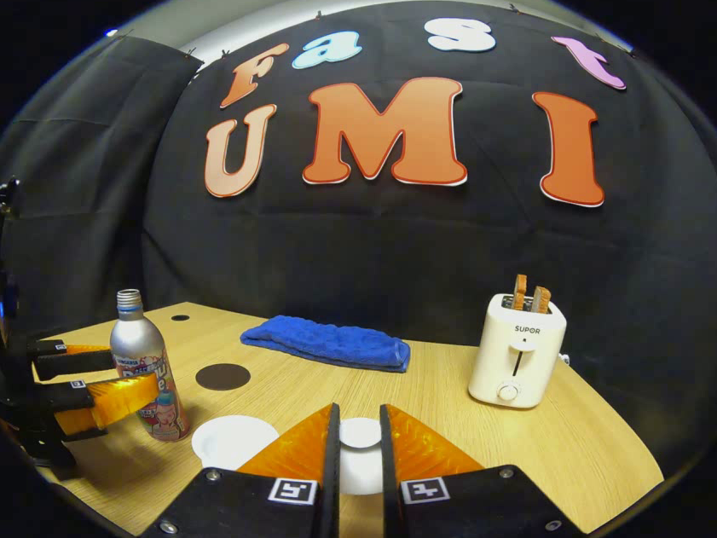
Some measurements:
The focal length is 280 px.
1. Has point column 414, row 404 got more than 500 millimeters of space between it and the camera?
no
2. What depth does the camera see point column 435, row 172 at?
494 millimeters
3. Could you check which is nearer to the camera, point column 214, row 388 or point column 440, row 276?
point column 214, row 388
